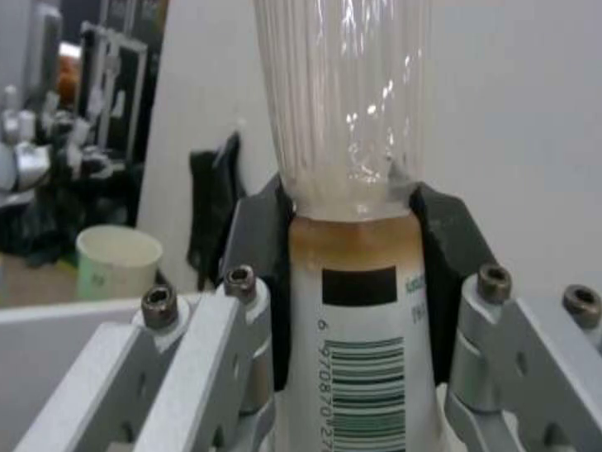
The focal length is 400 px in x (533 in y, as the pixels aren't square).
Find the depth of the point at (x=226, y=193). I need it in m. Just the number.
1.318

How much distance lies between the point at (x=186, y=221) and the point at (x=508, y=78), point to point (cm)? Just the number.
126.3

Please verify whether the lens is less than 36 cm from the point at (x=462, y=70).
Nope.

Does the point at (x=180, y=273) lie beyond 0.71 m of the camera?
Yep.

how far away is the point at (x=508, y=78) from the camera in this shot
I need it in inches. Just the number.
29.3

